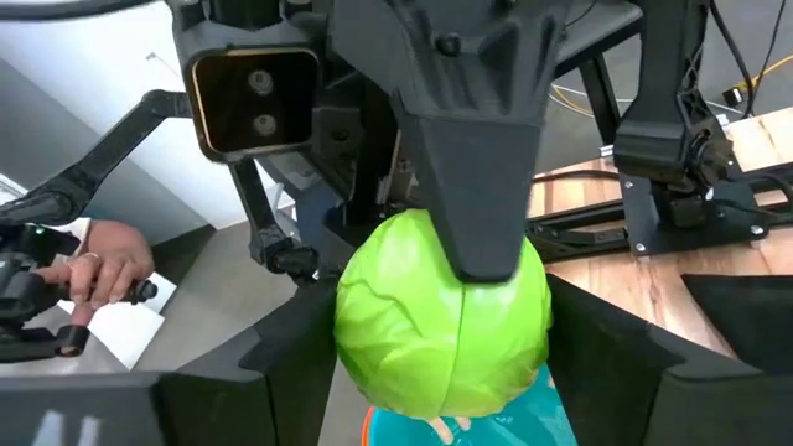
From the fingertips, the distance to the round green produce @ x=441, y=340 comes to 28 millimetres.
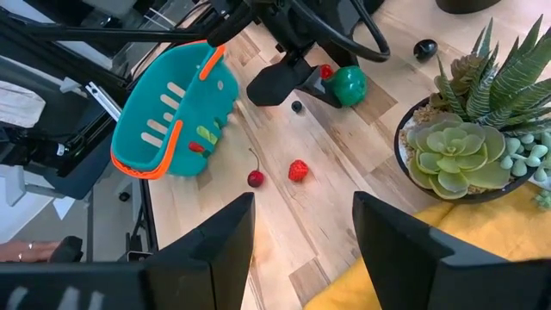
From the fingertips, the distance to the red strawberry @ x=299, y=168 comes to 238 millimetres.
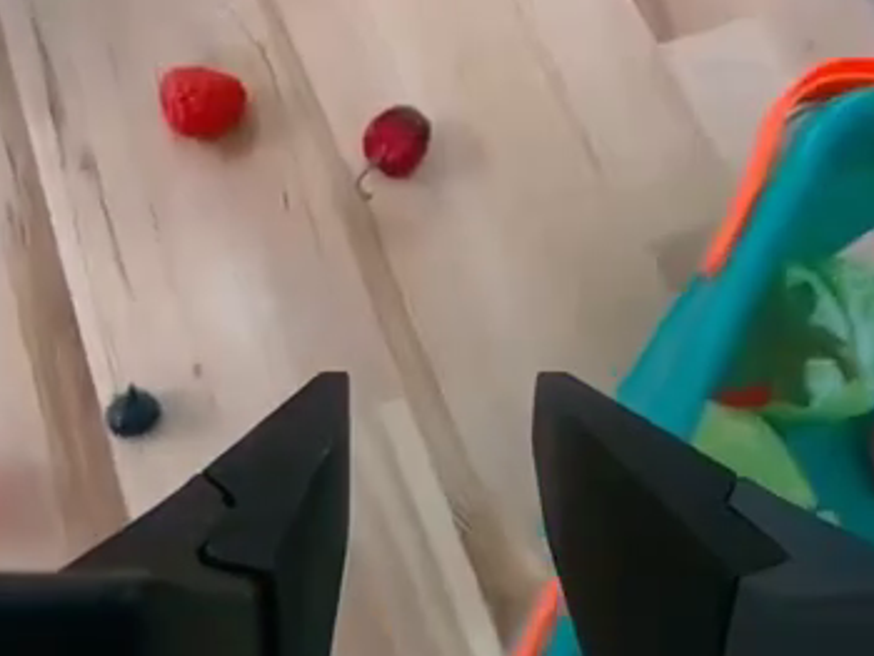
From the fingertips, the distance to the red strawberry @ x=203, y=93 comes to 179 millimetres.
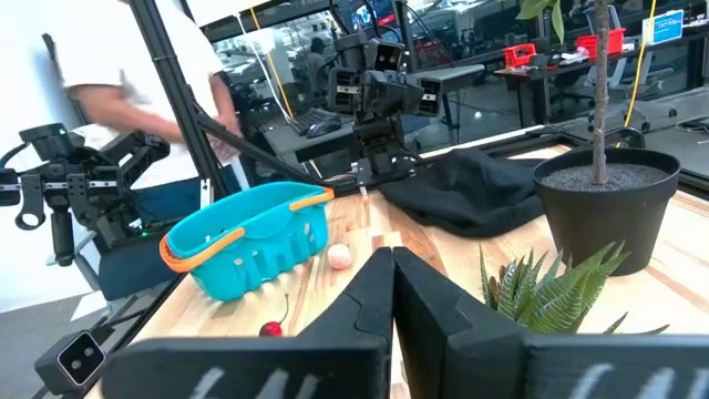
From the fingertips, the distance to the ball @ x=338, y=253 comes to 379 millimetres.
